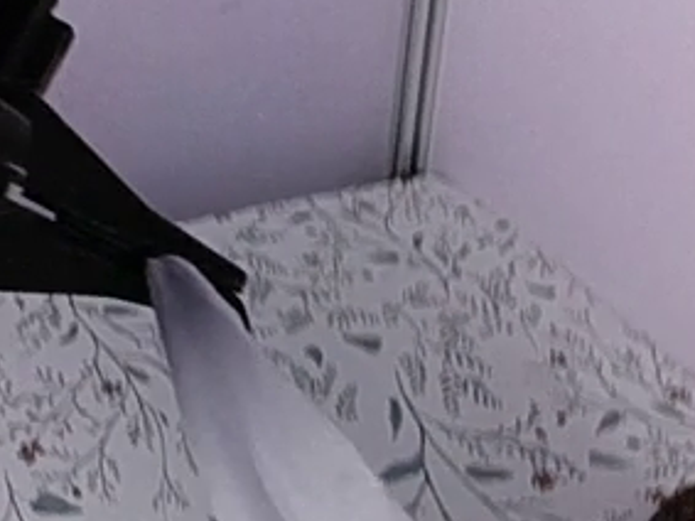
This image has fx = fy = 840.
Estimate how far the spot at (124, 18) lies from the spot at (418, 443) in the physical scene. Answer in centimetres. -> around 43.7 centimetres
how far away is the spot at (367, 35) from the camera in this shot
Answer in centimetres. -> around 80.4 centimetres
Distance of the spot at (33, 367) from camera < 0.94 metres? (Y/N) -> Y
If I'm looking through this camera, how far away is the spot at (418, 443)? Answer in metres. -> around 0.517 metres
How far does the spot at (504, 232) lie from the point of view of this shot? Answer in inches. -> around 29.8 inches
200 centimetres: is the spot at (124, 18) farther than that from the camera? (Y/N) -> N
